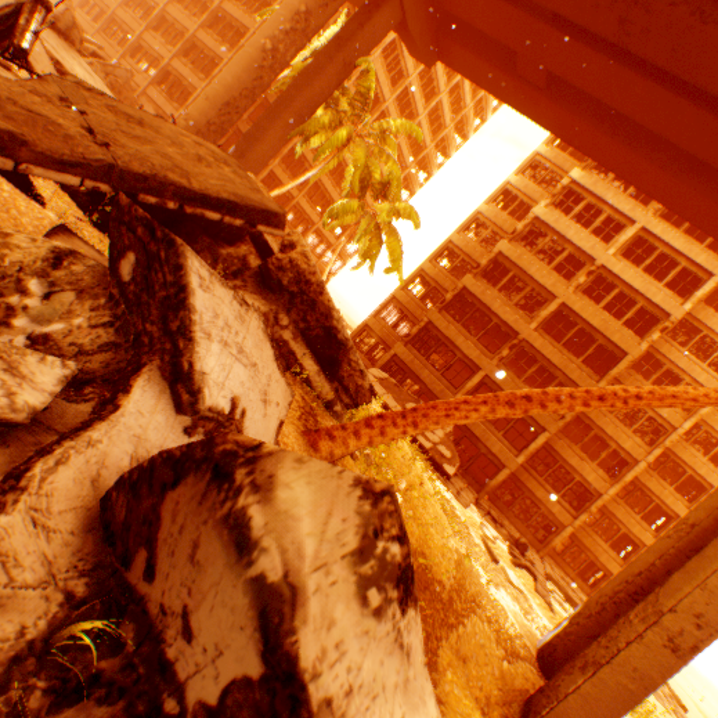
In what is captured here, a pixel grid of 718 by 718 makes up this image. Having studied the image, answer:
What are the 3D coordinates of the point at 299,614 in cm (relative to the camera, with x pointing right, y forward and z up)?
(-20, 148, -87)

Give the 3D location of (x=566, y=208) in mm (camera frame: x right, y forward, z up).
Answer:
(14085, 30366, 10210)

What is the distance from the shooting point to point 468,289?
27.7m

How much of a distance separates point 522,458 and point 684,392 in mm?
20285

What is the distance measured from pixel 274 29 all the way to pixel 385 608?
885 inches

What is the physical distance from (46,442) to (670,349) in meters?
33.6

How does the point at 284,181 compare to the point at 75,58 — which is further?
the point at 284,181

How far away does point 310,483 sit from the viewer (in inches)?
66.7

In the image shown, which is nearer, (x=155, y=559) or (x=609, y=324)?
(x=155, y=559)

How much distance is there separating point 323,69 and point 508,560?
78.8 ft

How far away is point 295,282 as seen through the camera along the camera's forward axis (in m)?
7.54

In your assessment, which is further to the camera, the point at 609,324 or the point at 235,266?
the point at 609,324

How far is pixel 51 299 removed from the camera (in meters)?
2.77

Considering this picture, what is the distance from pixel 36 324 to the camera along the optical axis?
2.65 m

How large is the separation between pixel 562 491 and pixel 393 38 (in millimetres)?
37163

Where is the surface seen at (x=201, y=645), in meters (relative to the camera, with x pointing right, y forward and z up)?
(-0.59, 1.62, -1.07)

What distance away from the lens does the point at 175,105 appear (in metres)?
35.5

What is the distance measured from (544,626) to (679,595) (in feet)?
23.9

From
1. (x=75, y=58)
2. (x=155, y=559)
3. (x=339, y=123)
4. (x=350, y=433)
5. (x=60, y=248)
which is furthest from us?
(x=339, y=123)

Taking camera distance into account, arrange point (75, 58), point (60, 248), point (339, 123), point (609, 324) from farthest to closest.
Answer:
point (609, 324) → point (339, 123) → point (75, 58) → point (60, 248)

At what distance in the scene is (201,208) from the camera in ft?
18.5

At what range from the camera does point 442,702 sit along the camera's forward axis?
968 cm

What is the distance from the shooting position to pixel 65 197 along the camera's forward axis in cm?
636
